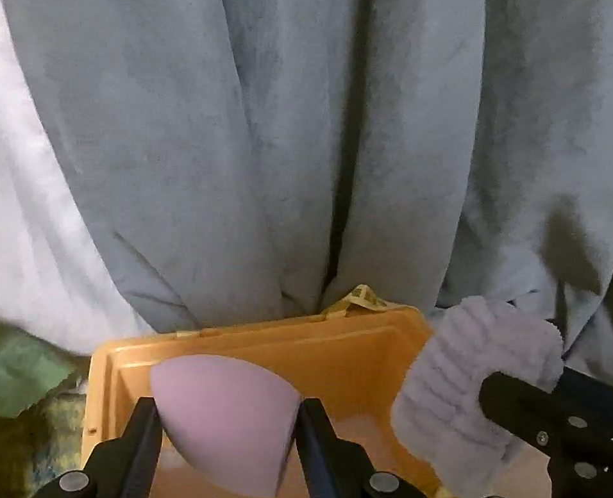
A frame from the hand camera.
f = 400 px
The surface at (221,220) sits 25.9 cm from the camera.
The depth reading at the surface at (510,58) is 29.5 cm.
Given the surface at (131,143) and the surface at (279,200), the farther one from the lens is the surface at (279,200).
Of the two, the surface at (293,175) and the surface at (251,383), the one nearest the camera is the surface at (251,383).
